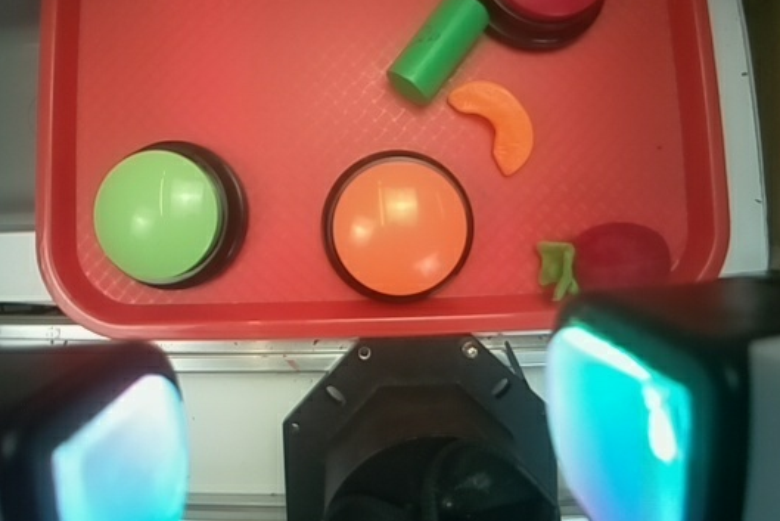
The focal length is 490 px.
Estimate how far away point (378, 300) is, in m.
0.290
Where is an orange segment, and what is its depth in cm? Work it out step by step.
Location: (497, 123)
Edge pixels: (468, 81), (527, 159)
Span in pixels = √((527 − 468)² + (159 − 81)²) = 98 px
Actual span ≈ 5.7 cm
Depth = focal length × actual span / span in pixels = 490 × 5.7 / 98 = 28.5 cm
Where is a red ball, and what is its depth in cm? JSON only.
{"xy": [625, 254], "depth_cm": 26.8}
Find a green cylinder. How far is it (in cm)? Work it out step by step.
Location: (438, 45)
Edge pixels: (419, 31), (461, 64)
Span in pixels = √((461 − 419)² + (64 − 31)²) = 53 px
Actual span ≈ 3.0 cm
Depth = focal length × actual span / span in pixels = 490 × 3.0 / 53 = 27.7 cm
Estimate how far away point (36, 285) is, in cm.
29.8
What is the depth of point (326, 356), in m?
0.294
